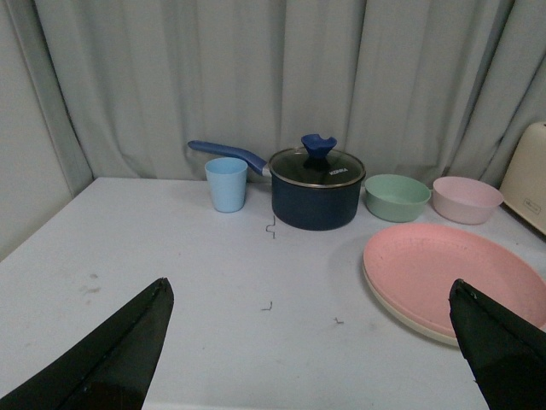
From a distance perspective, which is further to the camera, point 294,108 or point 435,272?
point 294,108

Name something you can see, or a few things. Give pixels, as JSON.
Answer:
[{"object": "pink plate", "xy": [455, 272]}]

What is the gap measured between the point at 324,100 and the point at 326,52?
0.267 ft

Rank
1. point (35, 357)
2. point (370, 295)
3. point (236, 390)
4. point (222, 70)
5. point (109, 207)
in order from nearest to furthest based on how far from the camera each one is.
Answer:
point (236, 390) → point (35, 357) → point (370, 295) → point (222, 70) → point (109, 207)

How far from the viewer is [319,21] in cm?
53.6

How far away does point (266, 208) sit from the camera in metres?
0.652

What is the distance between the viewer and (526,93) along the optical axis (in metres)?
0.594

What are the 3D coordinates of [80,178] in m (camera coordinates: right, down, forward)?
(-0.396, -0.065, 0.696)

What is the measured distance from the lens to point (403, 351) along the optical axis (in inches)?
14.99

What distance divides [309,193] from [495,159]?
0.412m

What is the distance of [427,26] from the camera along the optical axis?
54.2 cm

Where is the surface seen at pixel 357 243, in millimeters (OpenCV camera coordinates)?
(139, 54, 560)

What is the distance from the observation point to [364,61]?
0.564 metres

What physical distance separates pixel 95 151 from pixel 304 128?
43.4 cm

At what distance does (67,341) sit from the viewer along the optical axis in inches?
15.31

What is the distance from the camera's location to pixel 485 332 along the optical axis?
84 mm

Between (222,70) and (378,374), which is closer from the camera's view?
(378,374)

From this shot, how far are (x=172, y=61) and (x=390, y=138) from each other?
42.0cm
